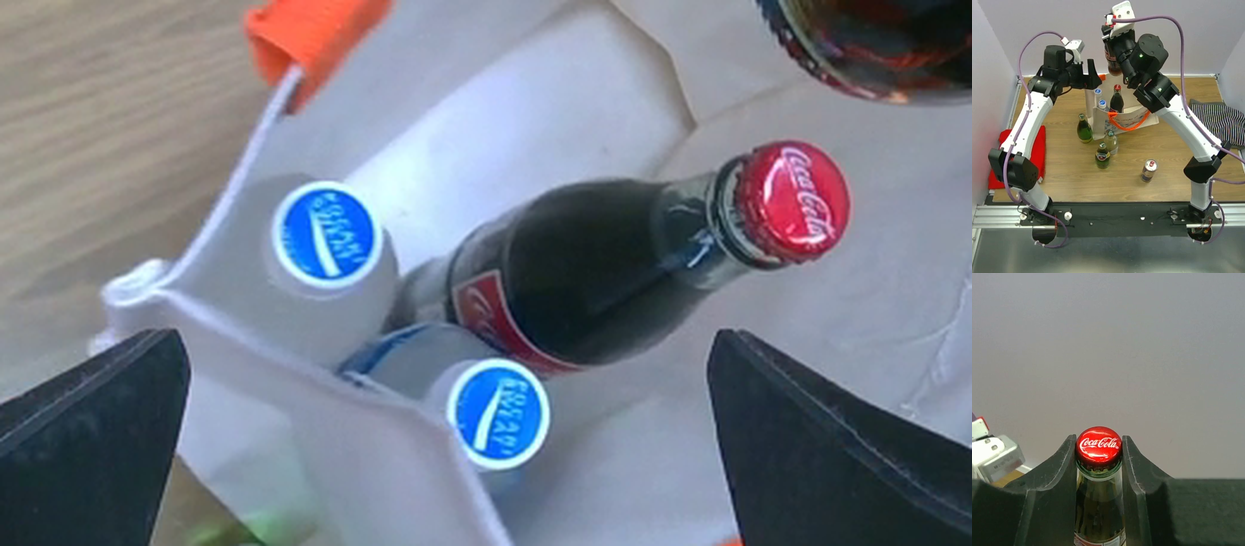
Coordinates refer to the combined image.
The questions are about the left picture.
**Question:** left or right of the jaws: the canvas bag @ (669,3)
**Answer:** Right

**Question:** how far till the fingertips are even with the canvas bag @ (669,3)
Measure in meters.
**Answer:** 0.313 meters

